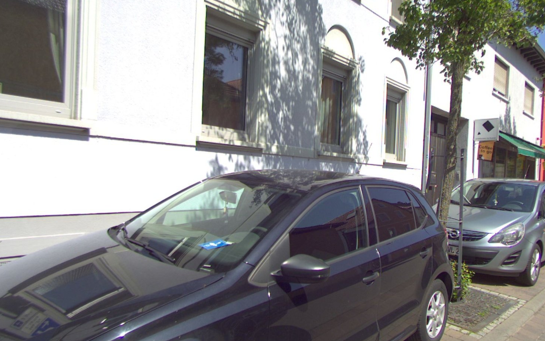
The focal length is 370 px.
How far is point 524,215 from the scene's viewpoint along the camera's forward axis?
5.54m

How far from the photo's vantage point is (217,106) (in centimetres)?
685

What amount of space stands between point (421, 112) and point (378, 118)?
86.8 inches

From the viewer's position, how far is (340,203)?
2.78 metres

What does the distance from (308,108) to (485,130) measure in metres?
8.59

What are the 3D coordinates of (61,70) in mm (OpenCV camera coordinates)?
(-2310, -1053, 4079)

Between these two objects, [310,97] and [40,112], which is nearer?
[40,112]

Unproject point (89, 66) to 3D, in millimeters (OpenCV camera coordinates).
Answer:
(-1954, -1063, 3967)

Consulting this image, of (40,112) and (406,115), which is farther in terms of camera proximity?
(406,115)

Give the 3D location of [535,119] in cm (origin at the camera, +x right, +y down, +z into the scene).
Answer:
(1298, -238, 1822)

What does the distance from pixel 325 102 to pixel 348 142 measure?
0.93 metres

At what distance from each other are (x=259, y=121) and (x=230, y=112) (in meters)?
1.20

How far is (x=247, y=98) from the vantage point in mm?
5805

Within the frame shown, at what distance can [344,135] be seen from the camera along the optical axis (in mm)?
7607

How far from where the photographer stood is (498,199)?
6891 millimetres

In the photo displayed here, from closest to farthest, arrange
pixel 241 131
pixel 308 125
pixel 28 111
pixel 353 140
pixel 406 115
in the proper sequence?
pixel 28 111 → pixel 241 131 → pixel 308 125 → pixel 353 140 → pixel 406 115

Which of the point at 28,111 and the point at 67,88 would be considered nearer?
the point at 28,111

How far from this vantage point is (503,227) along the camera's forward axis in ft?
16.5

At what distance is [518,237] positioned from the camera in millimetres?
5146

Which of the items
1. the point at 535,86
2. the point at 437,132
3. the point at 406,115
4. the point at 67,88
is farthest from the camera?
the point at 535,86

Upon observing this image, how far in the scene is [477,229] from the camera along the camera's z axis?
517cm

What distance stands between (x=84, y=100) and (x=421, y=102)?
328 inches

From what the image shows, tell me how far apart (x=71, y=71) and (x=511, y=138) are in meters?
13.6
